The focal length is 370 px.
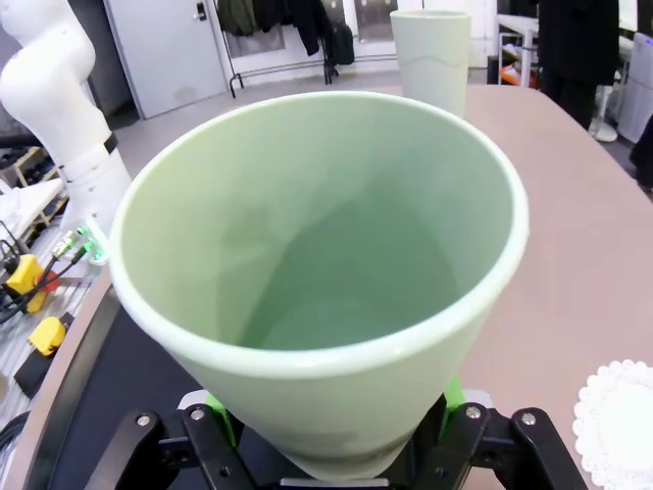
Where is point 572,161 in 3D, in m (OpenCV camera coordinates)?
(0.289, -0.112, 0.361)

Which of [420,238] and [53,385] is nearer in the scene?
[420,238]

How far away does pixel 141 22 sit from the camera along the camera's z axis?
299.3 cm

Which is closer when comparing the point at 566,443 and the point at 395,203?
the point at 395,203

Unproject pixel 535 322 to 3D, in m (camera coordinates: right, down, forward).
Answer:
(0.141, 0.044, 0.223)

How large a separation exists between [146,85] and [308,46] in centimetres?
187.7

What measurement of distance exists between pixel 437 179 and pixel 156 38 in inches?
167.17

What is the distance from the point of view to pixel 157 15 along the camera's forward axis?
2990 millimetres

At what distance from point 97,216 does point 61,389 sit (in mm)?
390

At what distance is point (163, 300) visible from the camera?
0.083 metres

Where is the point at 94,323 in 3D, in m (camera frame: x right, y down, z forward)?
(-0.197, 0.056, 0.264)

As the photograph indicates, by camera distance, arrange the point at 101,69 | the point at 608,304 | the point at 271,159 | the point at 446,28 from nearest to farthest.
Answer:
the point at 271,159 < the point at 608,304 < the point at 446,28 < the point at 101,69

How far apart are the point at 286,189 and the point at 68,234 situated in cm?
61.7

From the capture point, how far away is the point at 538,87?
2175mm

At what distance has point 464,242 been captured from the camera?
0.094 meters

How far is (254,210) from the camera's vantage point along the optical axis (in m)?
0.118

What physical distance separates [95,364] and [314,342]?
209mm

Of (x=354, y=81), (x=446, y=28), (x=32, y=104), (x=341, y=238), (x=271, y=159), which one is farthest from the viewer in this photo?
(x=354, y=81)

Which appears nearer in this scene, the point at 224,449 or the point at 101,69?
the point at 224,449

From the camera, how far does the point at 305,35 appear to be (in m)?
3.065

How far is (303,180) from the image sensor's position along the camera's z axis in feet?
0.387

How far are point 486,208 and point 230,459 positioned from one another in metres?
0.086

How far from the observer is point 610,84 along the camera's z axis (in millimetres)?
1331
